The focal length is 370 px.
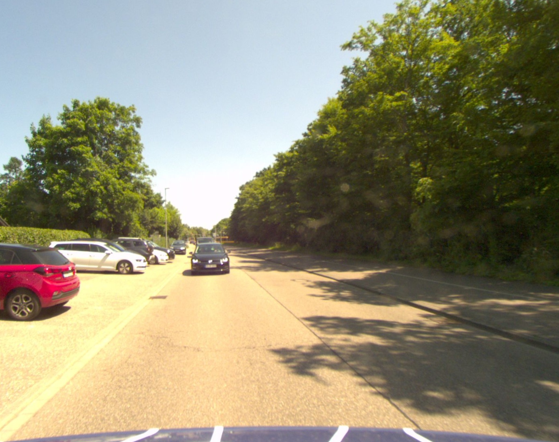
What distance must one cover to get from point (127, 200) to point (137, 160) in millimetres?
4648

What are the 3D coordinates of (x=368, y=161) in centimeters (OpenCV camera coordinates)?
(541, -373, 2529)

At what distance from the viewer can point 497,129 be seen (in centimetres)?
1313

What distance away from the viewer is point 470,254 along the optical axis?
15830mm

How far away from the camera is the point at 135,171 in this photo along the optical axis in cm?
3223

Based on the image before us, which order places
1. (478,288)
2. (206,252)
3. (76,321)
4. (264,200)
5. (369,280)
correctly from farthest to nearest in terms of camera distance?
(264,200)
(206,252)
(369,280)
(478,288)
(76,321)

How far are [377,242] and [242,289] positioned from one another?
15.5 meters

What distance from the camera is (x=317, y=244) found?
34459mm

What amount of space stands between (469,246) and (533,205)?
251 centimetres

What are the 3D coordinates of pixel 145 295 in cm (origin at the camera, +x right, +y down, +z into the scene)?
(-423, 233, 1085)

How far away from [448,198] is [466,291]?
872cm

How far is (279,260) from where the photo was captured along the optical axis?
2579 centimetres

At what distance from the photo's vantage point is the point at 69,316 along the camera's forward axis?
294 inches

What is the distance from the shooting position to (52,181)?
27.8m

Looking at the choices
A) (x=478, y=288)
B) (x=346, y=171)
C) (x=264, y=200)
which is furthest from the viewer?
(x=264, y=200)

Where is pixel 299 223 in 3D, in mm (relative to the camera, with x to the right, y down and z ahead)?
(2133, 480, 50013)

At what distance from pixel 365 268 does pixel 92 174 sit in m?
24.9

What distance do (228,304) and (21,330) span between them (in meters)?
4.42

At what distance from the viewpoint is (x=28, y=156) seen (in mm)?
31319

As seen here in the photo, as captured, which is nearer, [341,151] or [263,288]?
[263,288]

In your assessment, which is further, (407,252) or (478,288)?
(407,252)

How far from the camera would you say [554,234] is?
13.9 metres

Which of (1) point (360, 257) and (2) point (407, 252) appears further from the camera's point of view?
(1) point (360, 257)
